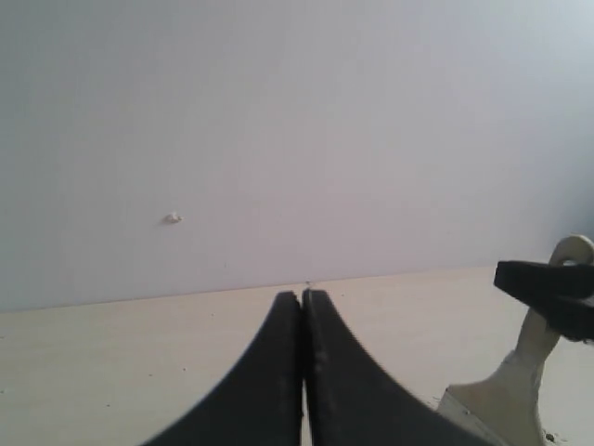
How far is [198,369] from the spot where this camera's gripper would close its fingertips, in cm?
46.0

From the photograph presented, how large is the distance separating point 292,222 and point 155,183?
8.92 inches

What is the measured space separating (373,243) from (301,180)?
19.5 cm

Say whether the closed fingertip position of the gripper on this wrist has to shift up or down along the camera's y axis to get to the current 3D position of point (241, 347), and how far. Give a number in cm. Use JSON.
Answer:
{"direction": "down", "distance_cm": 15.4}

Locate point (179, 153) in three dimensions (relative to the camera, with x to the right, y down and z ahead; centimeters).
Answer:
(-16.5, -6.9, 65.0)

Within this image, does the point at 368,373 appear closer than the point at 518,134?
Yes

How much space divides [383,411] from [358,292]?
0.729 m

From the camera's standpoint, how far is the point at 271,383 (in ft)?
0.248

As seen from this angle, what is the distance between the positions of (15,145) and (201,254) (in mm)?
288

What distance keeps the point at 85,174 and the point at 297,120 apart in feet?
1.007

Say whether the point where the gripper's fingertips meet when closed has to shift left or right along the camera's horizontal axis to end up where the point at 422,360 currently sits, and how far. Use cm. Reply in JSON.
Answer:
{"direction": "right", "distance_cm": 16.2}

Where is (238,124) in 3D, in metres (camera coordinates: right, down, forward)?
(-0.083, -0.114, 0.665)

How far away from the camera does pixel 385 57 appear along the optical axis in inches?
28.00

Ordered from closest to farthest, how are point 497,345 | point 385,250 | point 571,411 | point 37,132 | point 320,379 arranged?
point 320,379 < point 571,411 < point 37,132 < point 497,345 < point 385,250

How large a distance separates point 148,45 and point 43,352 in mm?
397

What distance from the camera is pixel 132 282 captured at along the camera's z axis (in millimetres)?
687

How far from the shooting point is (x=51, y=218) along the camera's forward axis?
61.8 centimetres

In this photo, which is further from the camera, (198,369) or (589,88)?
(589,88)

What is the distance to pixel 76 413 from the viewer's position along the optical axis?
450mm

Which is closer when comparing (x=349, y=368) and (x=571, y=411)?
(x=349, y=368)

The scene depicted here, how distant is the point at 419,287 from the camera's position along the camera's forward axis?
2.693 ft

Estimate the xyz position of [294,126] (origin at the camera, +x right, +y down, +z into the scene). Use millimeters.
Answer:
(-1, -115, 697)

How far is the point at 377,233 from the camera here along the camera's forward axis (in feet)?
2.683

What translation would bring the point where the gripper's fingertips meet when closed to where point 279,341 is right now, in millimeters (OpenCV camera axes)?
(-5, -5, -30)

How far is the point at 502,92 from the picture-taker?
810 mm

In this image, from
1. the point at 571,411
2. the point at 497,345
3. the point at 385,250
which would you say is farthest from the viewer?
the point at 385,250

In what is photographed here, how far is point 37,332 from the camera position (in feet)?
1.936
